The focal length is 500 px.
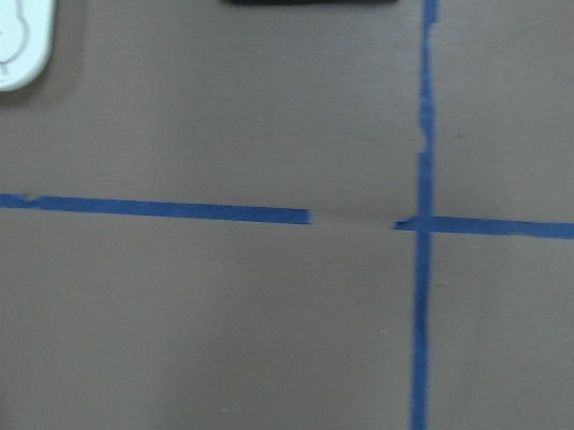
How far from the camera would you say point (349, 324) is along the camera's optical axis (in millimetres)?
310

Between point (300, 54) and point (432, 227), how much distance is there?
0.14 m

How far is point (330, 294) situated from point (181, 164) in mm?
131

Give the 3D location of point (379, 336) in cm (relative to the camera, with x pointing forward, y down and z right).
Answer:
(30.7, 7.6, 5.8)

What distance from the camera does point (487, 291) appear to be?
0.991ft

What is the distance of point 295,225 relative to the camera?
12.61 inches

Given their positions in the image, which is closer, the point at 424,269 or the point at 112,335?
the point at 424,269

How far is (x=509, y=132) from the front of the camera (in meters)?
0.31

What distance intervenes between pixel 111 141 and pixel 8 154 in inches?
2.92

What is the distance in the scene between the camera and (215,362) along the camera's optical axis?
0.32m

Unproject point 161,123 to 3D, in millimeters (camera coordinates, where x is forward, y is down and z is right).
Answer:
(338, -61, -84)

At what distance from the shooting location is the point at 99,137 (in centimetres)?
34.2

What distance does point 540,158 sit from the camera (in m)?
0.31

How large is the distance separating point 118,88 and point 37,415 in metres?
0.22

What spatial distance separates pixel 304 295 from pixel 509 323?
127 millimetres

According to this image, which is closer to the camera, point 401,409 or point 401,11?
point 401,409

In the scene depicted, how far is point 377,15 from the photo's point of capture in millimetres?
327

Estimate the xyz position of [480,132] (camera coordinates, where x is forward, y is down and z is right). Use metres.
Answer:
(0.312, -0.052, 0.123)

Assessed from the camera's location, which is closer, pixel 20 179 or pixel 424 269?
pixel 424 269

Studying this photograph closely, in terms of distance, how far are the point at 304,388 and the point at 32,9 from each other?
1.046 feet

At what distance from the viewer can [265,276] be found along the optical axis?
1.048 feet
